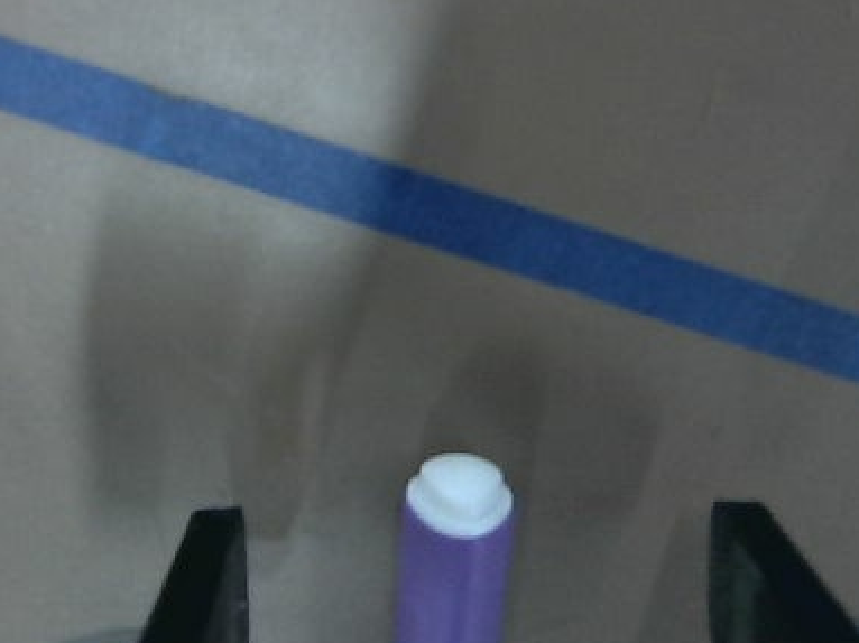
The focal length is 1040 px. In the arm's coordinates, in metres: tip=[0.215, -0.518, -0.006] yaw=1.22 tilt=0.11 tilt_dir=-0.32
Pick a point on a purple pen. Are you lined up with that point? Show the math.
Purple pen: pixel (456, 550)
Going straight down, the gripper lands at: (474, 551)
Gap right in the picture ~ -0.004 m
Gap up in the picture ~ 0.007 m
Picture right, in the arm's axes = (cos(yaw), sin(yaw)) = (cos(1.22), sin(1.22)) = (0.344, 0.939)
Picture up, in the arm's axes = (-sin(yaw), cos(yaw)) = (-0.939, 0.344)
Move = gap right * picture right + gap up * picture up = -0.004 * (0.344, 0.939) + 0.007 * (-0.939, 0.344) = (-0.008, -0.001) m
Goal = tip + move = (0.215, -0.518) + (-0.008, -0.001) = (0.207, -0.519) m
Distance to move = sqrt((-0.008)**2 + (-0.001)**2) = 0.008 m
Lined up (within 0.02 m)? 0.008 < 0.02, so yes
